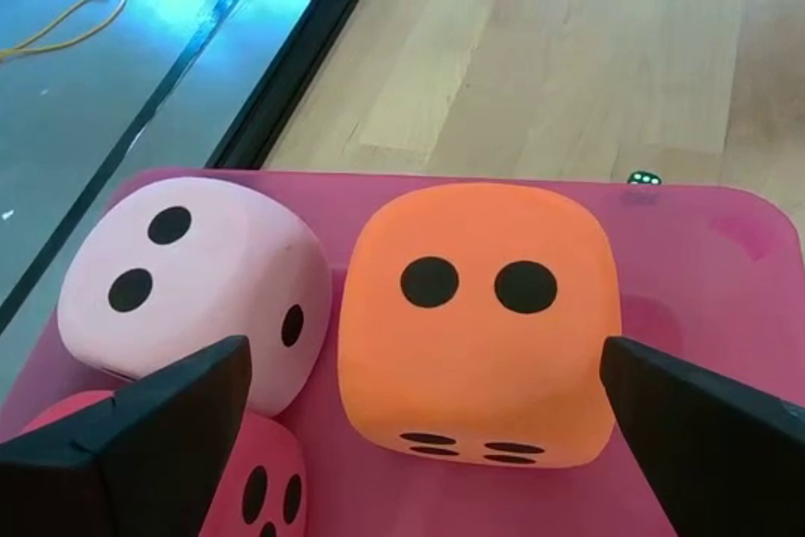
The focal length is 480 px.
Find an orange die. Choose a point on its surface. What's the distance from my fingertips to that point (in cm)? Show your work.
Where the fingertips would meet: at (419, 357), depth ≈ 11.0 cm
Orange die: at (479, 342), depth ≈ 13.2 cm
Ahead = object depth - fingertip depth = 13.2 - 11.0 = 2.2 cm
Right of the fingertips ≈ 1.8 cm
Down from the fingertips ≈ 0.0 cm
Distance = √(ahead² + right² + down²) = √(2.2² + 1.8² + 0.0²) = 2.8 cm
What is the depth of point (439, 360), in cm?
13.2
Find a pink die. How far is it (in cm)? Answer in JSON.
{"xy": [185, 288], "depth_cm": 16.3}
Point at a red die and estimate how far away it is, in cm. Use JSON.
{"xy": [254, 476], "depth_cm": 15.0}
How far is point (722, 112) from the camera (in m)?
0.262
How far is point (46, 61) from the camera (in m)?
1.850
